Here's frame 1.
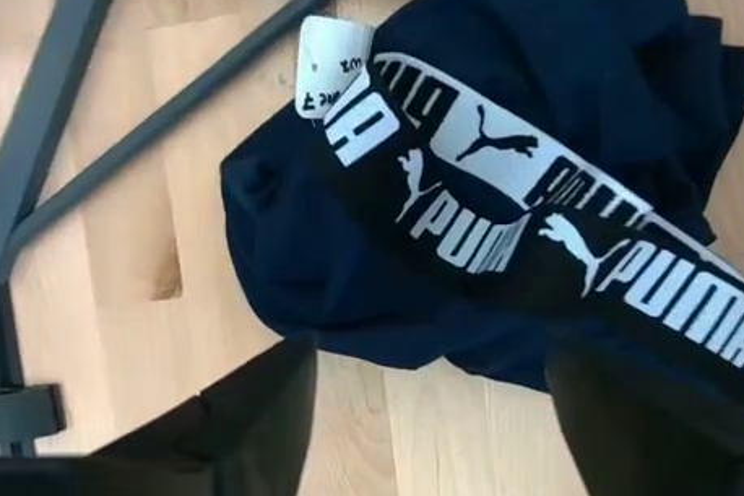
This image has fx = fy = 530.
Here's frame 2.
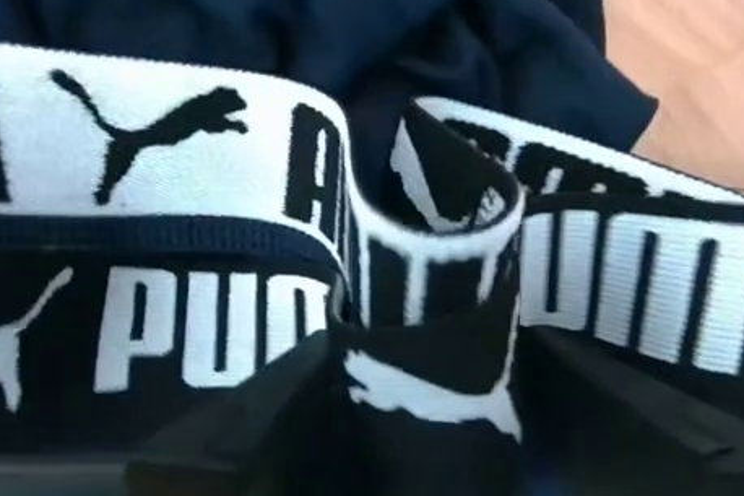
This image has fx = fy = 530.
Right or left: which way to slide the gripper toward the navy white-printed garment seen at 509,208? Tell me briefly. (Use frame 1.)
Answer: To center on the navy white-printed garment seen at 509,208, the arm must translate right.
